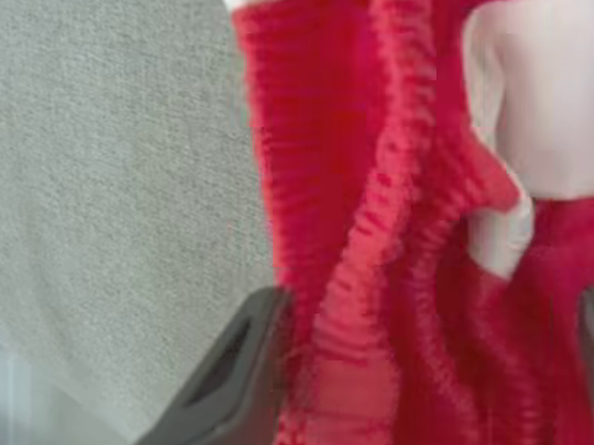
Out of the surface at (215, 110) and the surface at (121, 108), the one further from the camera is the surface at (121, 108).
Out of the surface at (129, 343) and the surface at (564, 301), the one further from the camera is the surface at (129, 343).
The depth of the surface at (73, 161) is 25.1 cm.
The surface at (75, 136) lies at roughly 24.6 cm from the camera.
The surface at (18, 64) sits 26.6 cm from the camera.
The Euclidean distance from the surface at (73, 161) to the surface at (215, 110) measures 8.1 cm.
